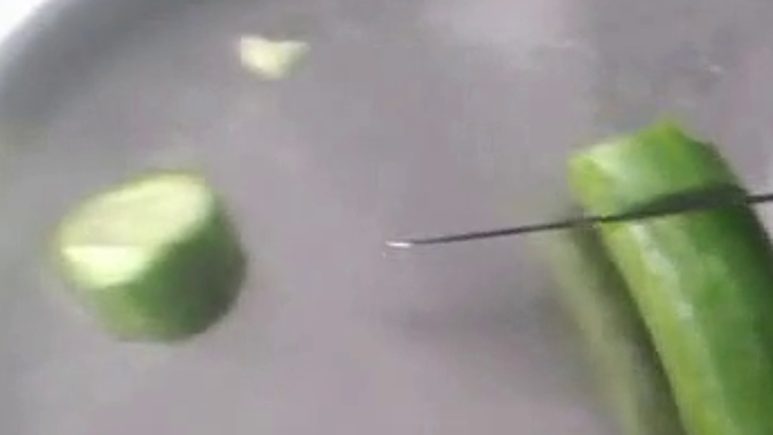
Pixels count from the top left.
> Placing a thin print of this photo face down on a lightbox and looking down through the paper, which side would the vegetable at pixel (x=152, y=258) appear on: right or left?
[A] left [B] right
B
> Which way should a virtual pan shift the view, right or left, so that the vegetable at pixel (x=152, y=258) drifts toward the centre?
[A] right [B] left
B
